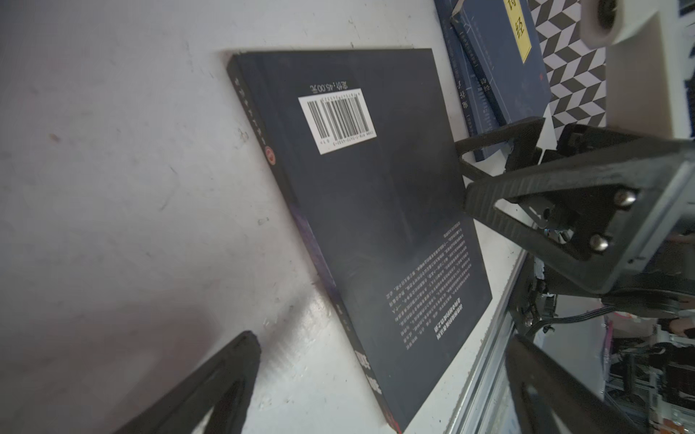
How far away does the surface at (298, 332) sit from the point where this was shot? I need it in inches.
~5.1 inches

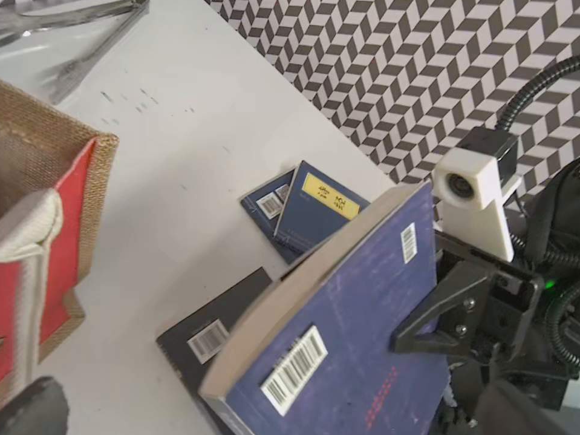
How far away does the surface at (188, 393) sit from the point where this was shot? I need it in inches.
~15.9 inches

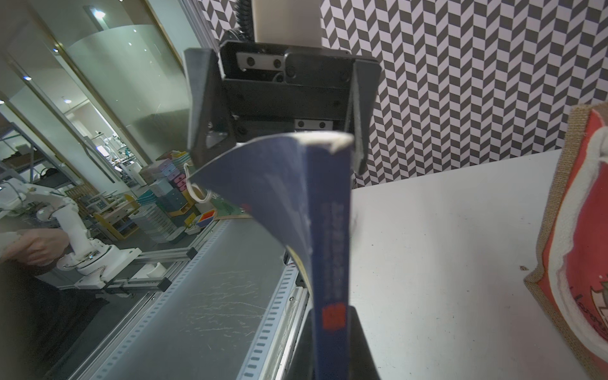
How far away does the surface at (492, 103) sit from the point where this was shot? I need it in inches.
~19.8 inches

